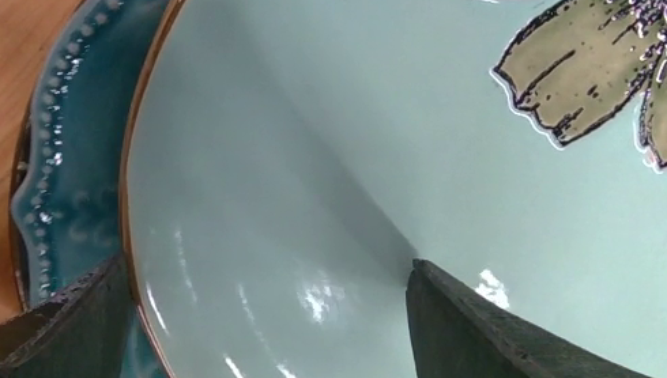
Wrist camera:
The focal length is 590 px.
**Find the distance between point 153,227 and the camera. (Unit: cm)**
13.9

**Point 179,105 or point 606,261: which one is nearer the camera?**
point 179,105

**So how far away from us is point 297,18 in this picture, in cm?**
13.4

